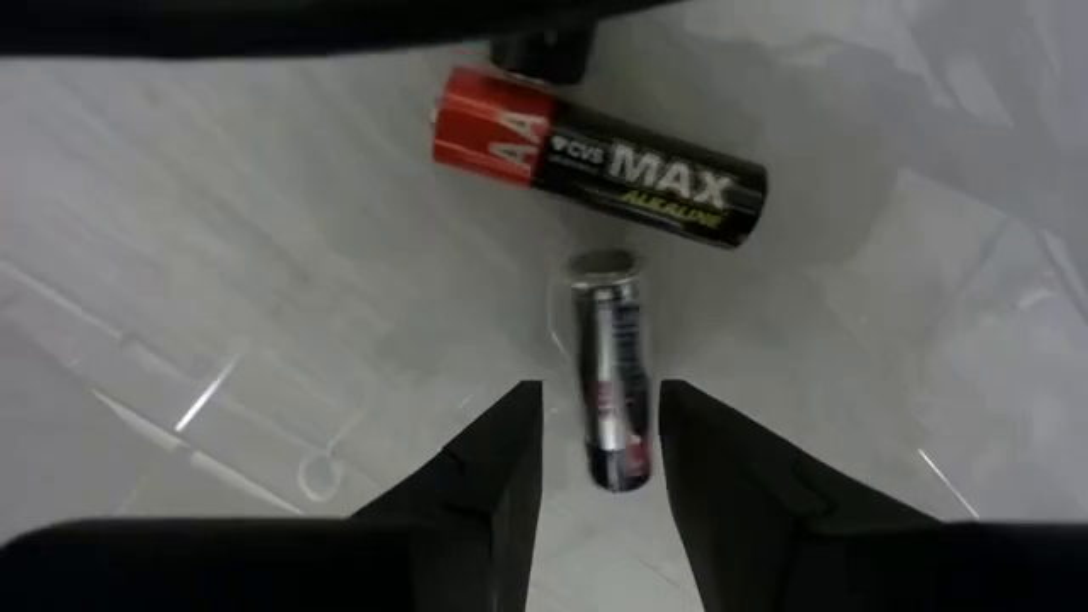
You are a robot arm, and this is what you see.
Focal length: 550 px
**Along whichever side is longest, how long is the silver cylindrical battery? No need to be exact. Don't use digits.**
two inches

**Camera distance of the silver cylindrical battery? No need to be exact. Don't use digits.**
four inches

